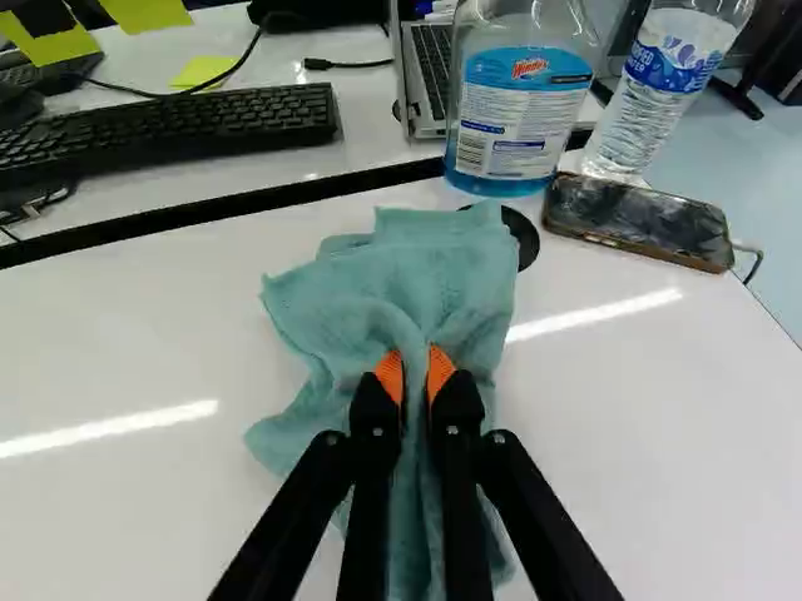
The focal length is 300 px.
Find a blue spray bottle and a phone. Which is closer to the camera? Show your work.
Blue spray bottle: pixel (509, 114), depth ≈ 23.5 cm
Phone: pixel (639, 224), depth ≈ 27.1 cm
Compare the depths: 23.5 < 27.1
Closer: blue spray bottle
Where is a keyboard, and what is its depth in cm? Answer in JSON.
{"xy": [174, 122], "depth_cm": 31.9}
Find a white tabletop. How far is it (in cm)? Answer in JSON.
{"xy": [151, 339], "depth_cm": 22.9}
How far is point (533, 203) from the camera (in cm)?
30.0
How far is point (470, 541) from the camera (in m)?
0.087
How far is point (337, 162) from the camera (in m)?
0.332
